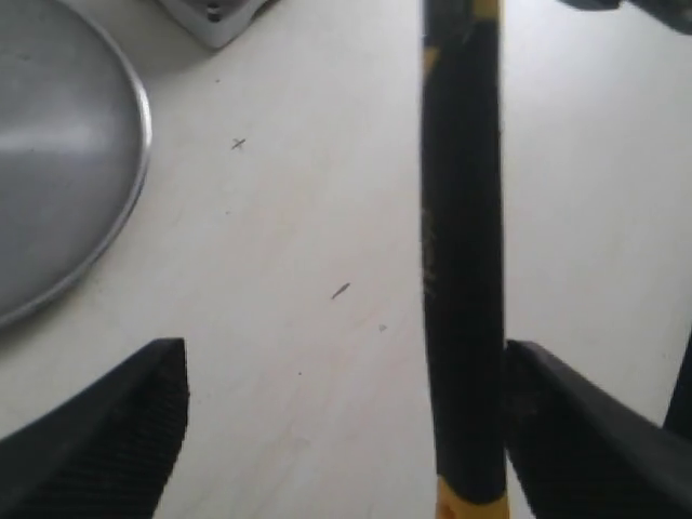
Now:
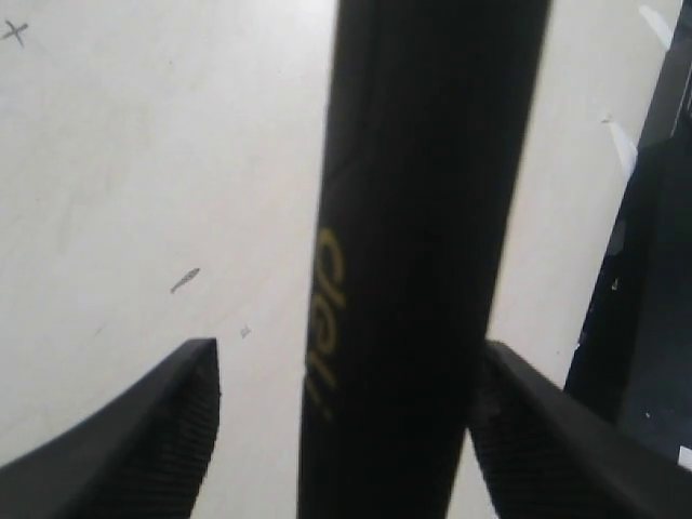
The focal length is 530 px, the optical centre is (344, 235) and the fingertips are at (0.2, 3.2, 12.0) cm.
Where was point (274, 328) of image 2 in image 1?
[402, 326]
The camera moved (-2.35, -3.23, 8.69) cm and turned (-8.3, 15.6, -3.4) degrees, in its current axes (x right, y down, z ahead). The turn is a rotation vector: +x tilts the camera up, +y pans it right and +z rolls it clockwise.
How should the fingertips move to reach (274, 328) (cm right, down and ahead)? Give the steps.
Match in image 1: (402, 326)
Lens distortion: small
Without the rotation = (402, 326) rotated by (8.3, -15.6, 3.4) degrees = (254, 247)
Shift in y = 247 - 328 = -81 px
Pixels from centre = 247 - 235 = 12 px
Depth = (focal length * move down - pixels from centre * move ahead) / shift = (530 * (-3.23) - 12 * 8.69) / (-81) = (-1711.9 - 104.28) / (-81) = -1816.18 / (-81) = 22.4 cm
Right of the camera = (x - centre x) * depth / focal length = (274 - 344) * 22.4 / 530 = -3.0 cm
Down from the camera = (y - centre y) * depth / focal length = (328 - 235) * 22.4 / 530 = 3.9 cm
Offset = (right, down, depth) - fingertips = (-3.0, 3.9, 22.4) - (0.2, 3.2, 12.0) = (-3.2, 0.7, 10.4) cm
Between the fingers? no
